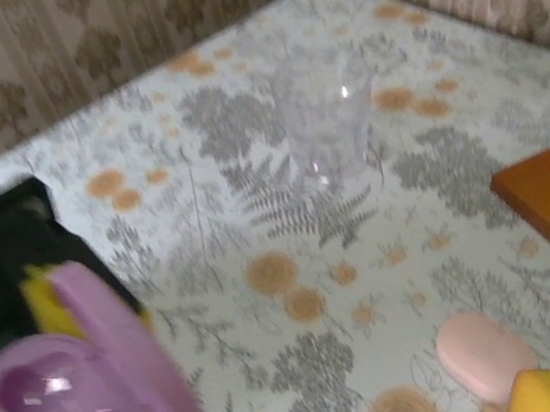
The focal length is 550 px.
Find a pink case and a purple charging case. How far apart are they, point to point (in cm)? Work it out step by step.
Pink case: pixel (479, 351), depth ≈ 32.6 cm
Purple charging case: pixel (82, 404), depth ≈ 14.9 cm
Difference in the image plane ≈ 18.9 cm
Depth difference = 32.6 - 14.9 = 17.7 cm
Straight-line distance = √(difference in the image plane² + depth difference²) = √(18.9² + 17.7²) = 25.9 cm
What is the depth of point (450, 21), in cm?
63.5
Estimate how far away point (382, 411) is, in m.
0.34
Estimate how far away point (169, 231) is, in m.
0.49
